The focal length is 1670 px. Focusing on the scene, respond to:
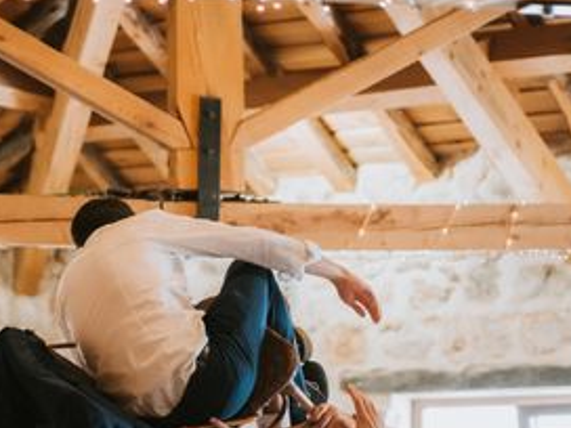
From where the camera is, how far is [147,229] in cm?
385

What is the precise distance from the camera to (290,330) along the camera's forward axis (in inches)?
163

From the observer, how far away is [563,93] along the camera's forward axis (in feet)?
30.3

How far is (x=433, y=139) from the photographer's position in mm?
9973

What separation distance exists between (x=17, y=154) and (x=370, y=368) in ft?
8.51

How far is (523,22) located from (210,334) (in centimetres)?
541

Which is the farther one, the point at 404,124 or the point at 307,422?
the point at 404,124

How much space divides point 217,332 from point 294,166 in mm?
6632

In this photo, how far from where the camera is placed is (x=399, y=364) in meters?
9.74

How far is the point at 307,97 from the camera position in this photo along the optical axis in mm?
7592

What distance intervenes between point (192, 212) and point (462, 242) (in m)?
1.35

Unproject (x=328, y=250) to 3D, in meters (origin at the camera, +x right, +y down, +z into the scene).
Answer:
(0.21, 0.18, 8.32)

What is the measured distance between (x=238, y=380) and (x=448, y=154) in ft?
21.1

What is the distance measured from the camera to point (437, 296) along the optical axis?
976 cm

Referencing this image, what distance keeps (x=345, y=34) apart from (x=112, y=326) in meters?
5.76

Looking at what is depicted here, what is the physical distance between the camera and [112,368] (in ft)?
12.2

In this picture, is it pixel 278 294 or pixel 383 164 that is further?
pixel 383 164

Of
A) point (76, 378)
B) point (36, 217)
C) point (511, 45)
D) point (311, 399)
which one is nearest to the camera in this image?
point (76, 378)

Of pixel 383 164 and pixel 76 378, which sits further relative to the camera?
pixel 383 164

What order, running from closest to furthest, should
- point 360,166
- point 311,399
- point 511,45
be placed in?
point 311,399 → point 511,45 → point 360,166

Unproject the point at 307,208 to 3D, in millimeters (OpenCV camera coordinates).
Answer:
(99, -23, 7617)

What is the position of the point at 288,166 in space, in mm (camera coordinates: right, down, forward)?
(18, -290, 10392)

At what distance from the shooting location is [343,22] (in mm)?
9229
